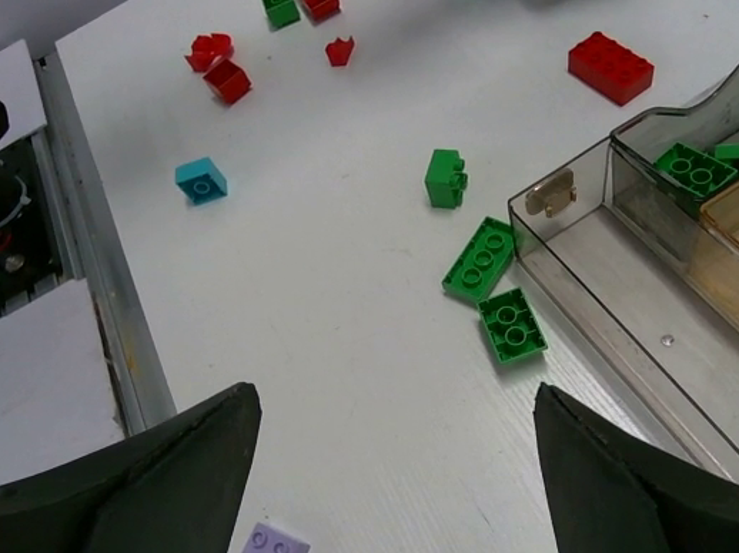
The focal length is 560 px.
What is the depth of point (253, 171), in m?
0.51
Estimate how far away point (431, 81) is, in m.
0.50
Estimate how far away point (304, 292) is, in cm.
43.4
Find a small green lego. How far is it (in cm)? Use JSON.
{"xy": [484, 260], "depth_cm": 40.2}
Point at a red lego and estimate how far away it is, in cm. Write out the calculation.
Position in the image: (621, 74)
Endpoints: (576, 45), (644, 90)
Span in pixels = sqrt((644 - 576)^2 + (90 - 45)^2) = 82 px
Actual span: about 6.6 cm
Distance = focal length * actual span / span in pixels = 560 * 6.6 / 82 = 45.1 cm
